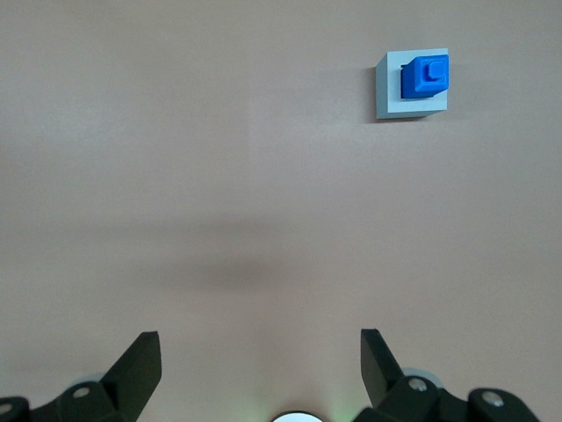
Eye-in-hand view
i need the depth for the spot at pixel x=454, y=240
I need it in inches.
24.2 inches

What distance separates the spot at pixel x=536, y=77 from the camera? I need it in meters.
0.575 meters

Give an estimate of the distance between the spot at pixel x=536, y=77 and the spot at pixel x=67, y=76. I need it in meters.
0.830 meters

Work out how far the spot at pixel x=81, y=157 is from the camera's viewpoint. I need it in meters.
0.627 meters

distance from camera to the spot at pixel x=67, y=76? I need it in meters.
0.610 meters

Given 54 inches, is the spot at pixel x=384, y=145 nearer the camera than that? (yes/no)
yes

